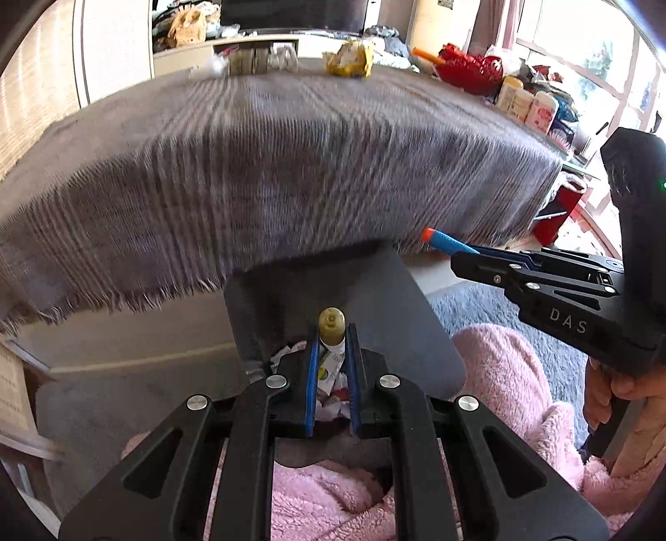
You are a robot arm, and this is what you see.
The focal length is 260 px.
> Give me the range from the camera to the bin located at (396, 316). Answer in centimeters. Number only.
23.8
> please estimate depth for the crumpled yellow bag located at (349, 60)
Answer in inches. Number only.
9.6
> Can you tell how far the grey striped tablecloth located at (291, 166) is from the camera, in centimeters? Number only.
15.8
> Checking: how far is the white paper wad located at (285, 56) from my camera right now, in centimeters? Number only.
26.0
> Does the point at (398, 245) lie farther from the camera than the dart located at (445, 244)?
yes
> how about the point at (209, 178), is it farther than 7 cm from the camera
yes
